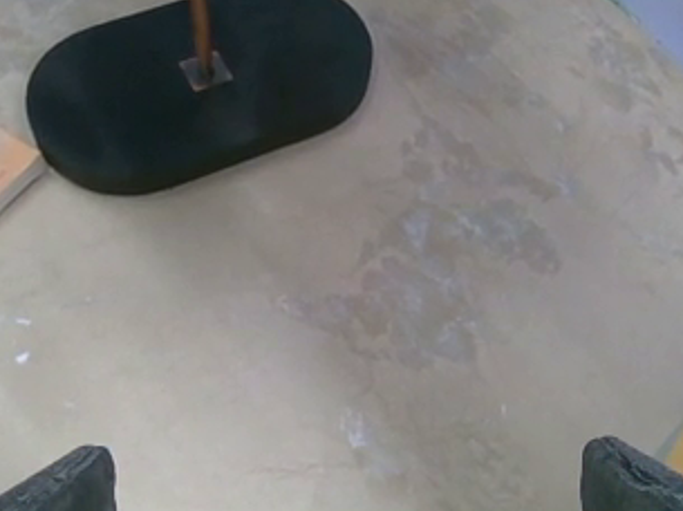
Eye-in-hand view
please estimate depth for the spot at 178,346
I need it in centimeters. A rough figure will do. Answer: 48 cm
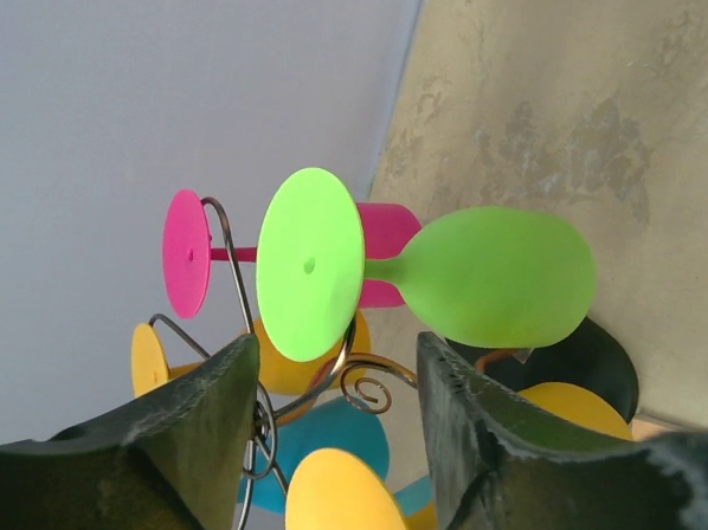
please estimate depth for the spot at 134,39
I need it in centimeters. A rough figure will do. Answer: 43 cm
